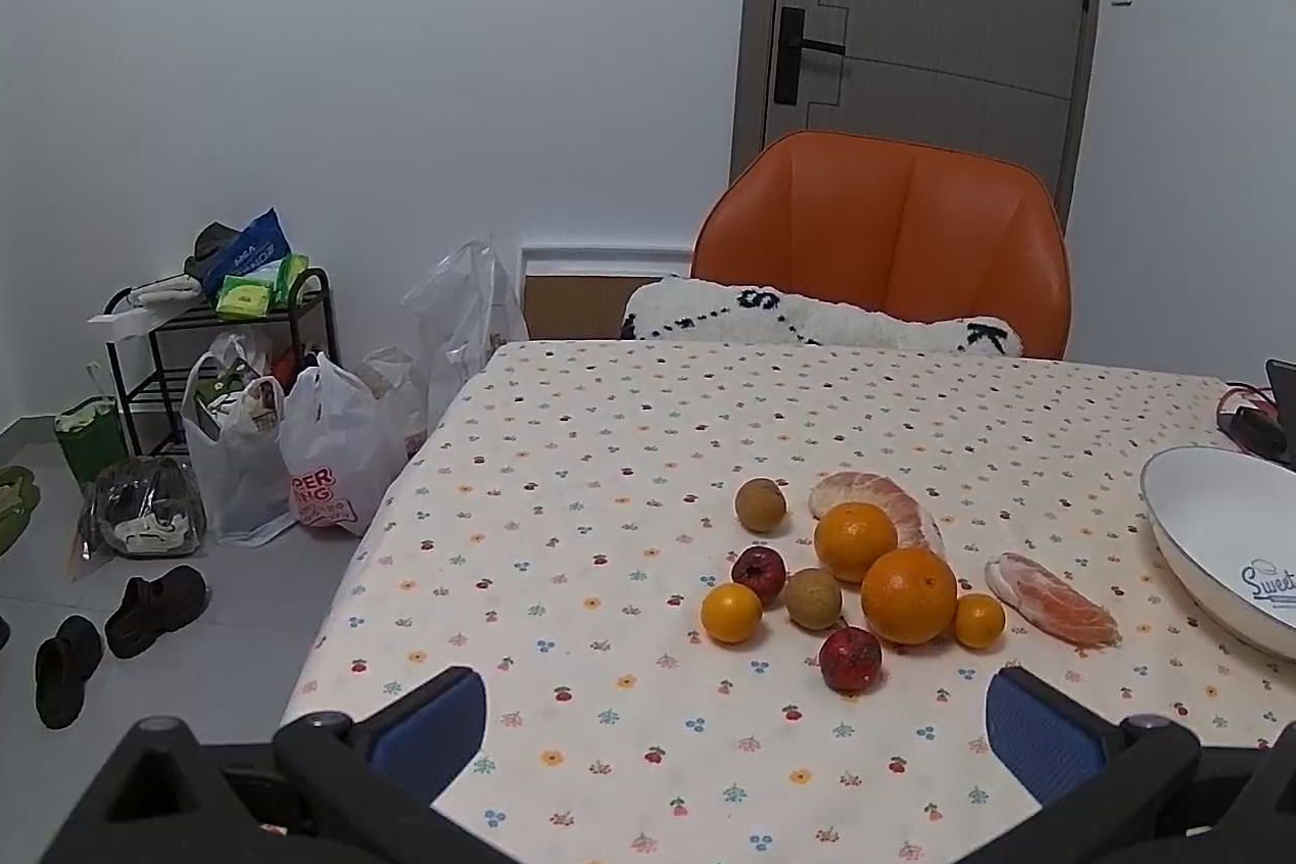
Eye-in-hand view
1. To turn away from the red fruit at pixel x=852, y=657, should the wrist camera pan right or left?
Left
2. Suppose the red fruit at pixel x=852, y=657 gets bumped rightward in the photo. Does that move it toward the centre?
No
